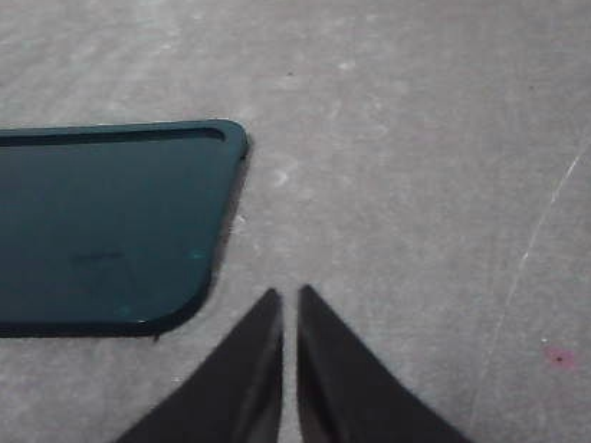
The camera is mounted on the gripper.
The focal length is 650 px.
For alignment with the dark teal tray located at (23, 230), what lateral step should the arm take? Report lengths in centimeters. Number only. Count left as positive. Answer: 13.5
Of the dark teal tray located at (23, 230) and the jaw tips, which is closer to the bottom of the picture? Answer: the jaw tips
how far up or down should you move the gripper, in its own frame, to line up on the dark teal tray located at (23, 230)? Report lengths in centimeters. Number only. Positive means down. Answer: 8.6
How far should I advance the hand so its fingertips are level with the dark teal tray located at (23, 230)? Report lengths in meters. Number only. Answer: 0.193
